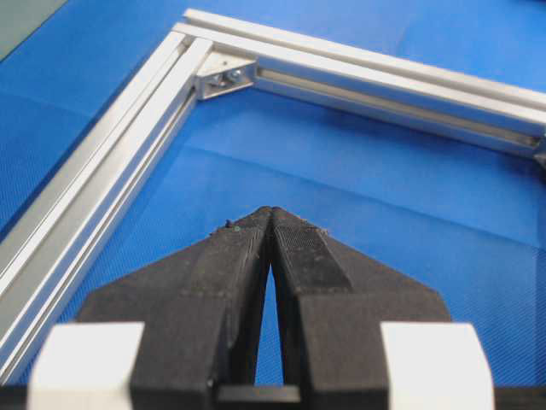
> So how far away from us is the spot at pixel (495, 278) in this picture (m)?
0.270 m
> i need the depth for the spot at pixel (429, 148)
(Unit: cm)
32.9 cm
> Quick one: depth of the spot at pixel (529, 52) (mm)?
409 mm
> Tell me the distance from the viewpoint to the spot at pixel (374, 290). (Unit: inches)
3.1 in
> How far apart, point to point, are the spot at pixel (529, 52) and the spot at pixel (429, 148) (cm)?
15.2 cm
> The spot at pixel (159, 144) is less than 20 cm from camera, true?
Nope
